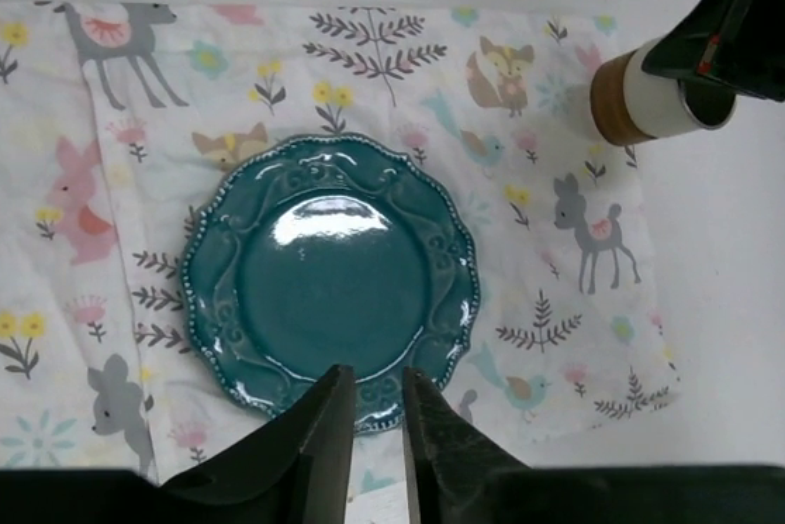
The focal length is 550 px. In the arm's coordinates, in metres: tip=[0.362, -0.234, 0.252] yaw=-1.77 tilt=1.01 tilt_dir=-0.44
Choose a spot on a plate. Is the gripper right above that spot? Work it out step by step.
Plate: pixel (328, 258)
Where the gripper would land: (267, 366)
Gap right in the picture ≈ 0.041 m
Gap up in the picture ≈ 0.075 m
Picture right, in the arm's axes = (cos(yaw), sin(yaw)) = (cos(-1.77), sin(-1.77)) = (-0.198, -0.980)
Picture up, in the arm's axes = (-sin(yaw), cos(yaw)) = (0.980, -0.198)
Move = gap right × picture right + gap up × picture up = 0.041 × (-0.198, -0.980) + 0.075 × (0.980, -0.198) = (0.065, -0.055) m
Goal = tip + move = (0.362, -0.234) + (0.065, -0.055) = (0.427, -0.289) m
Length of the move = √(0.065² + (-0.055)²) = 0.085 m
Lined up (within 0.02 m)? 0.085 ≥ 0.02, so no
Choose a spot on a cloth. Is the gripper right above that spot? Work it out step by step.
Cloth: pixel (97, 121)
Where the gripper would land: (267, 366)
Gap right in the picture ≈ -0.105 m
Gap up in the picture ≈ 0.152 m
Picture right, in the arm's axes = (cos(yaw), sin(yaw)) = (cos(-1.77), sin(-1.77)) = (-0.198, -0.980)
Picture up, in the arm's axes = (-sin(yaw), cos(yaw)) = (0.980, -0.198)
Move = gap right × picture right + gap up × picture up = -0.105 × (-0.198, -0.980) + 0.152 × (0.980, -0.198) = (0.170, 0.073) m
Goal = tip + move = (0.362, -0.234) + (0.170, 0.073) = (0.532, -0.161) m
Length of the move = √(0.170² + 0.073²) = 0.185 m
Lined up (within 0.02 m)? 0.185 ≥ 0.02, so no
